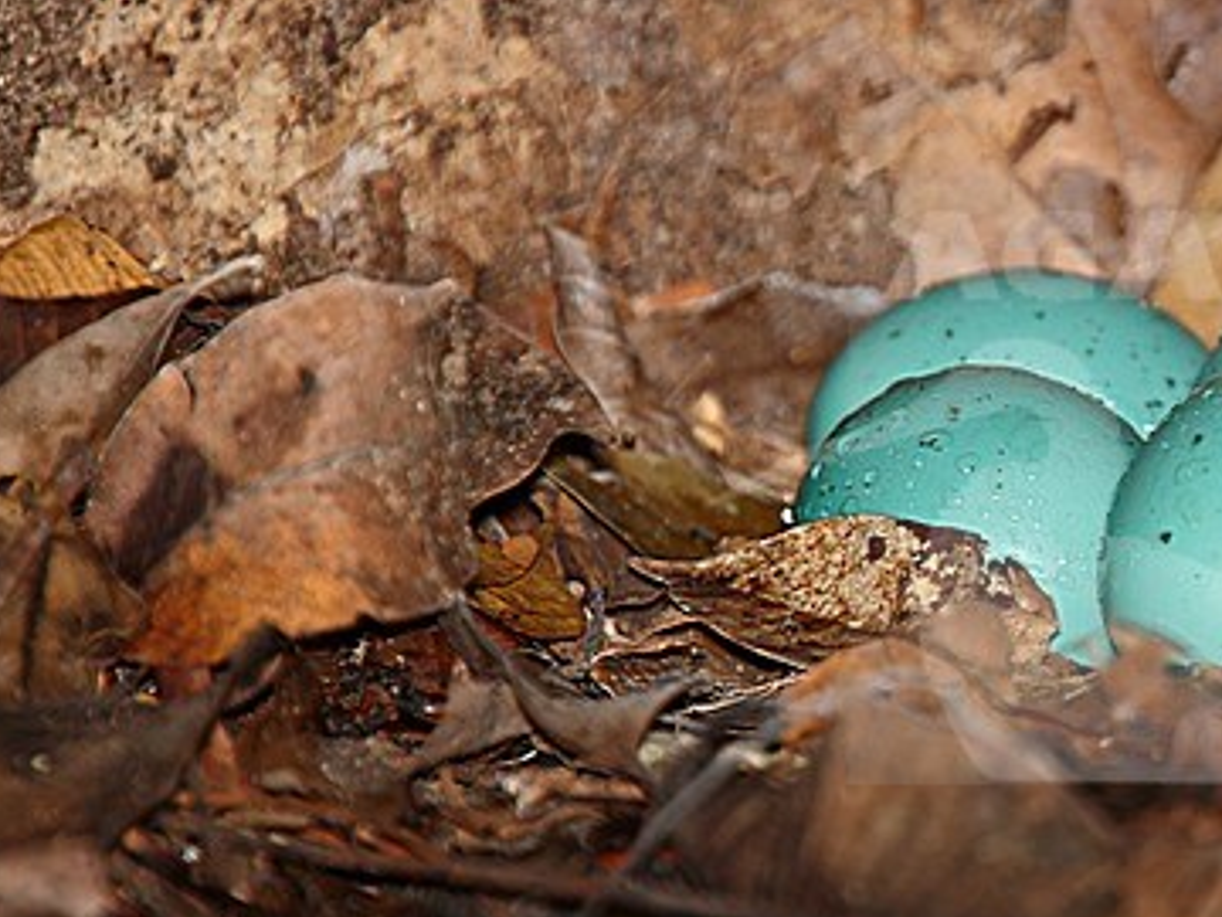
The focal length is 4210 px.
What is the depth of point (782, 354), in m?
0.626
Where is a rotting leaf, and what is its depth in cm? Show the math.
Location: (320, 463)
Opposite edges: (123, 565), (538, 354)
Apparent size = sqrt((538 - 123)**2 + (565 - 354)**2) = 466 px
Real size ~ 5.8 cm
Distance = focal length * real size / apparent size = 4210 * 5.8 / 466 = 52.4 cm
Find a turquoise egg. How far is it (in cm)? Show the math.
Location: (1020, 341)
Opposite edges: (836, 358), (1196, 341)
Apparent size = sqrt((1196 - 836)**2 + (358 - 341)**2) = 360 px
Real size ~ 4.9 cm
Distance = focal length * real size / apparent size = 4210 * 4.9 / 360 = 57.3 cm
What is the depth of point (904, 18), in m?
0.642
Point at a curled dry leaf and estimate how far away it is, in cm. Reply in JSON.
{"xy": [955, 823], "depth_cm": 42.0}
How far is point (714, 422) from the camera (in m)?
0.621
